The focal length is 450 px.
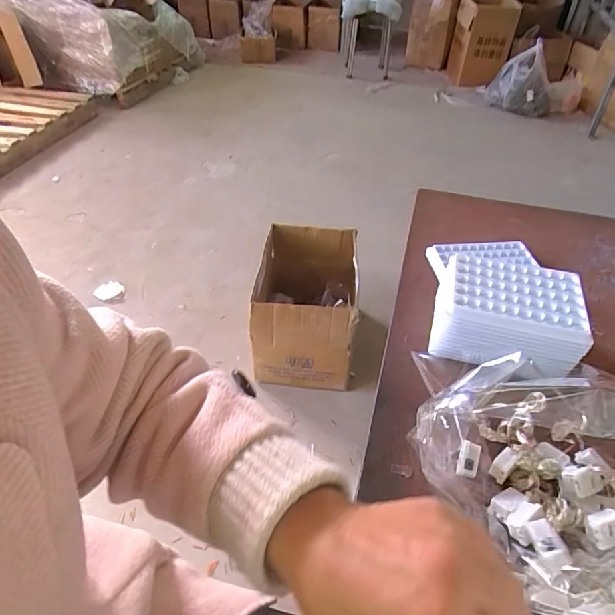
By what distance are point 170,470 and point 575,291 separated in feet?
1.314

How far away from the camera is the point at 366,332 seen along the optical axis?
143.4 cm

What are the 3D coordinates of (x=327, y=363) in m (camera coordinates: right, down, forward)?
(0.054, 0.149, 1.194)

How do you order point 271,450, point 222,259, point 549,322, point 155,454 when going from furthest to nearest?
point 222,259, point 549,322, point 155,454, point 271,450

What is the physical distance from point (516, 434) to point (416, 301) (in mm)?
187

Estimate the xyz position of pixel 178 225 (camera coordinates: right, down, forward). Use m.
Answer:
(-0.553, -0.352, 1.921)

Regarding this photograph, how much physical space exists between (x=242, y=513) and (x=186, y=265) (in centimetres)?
154.2

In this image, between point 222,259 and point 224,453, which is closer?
point 224,453

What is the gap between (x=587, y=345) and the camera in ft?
1.306

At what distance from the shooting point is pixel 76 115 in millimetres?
2460

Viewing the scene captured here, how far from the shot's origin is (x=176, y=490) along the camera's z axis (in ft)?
0.953

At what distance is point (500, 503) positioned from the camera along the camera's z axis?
337 mm

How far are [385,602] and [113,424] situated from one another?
19.4 centimetres

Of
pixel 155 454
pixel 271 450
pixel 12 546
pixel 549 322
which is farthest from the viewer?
pixel 549 322

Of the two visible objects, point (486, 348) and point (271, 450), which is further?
point (486, 348)

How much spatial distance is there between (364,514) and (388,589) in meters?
0.040

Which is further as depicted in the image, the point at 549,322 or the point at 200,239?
the point at 200,239

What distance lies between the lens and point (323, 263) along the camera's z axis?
141.9cm

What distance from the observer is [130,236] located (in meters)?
1.831

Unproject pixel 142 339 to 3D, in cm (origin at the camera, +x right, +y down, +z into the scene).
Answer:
(-12.2, 2.4, 33.1)

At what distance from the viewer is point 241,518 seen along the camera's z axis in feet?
0.788

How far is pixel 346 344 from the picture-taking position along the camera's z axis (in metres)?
1.124

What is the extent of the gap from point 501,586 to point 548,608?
0.126 m
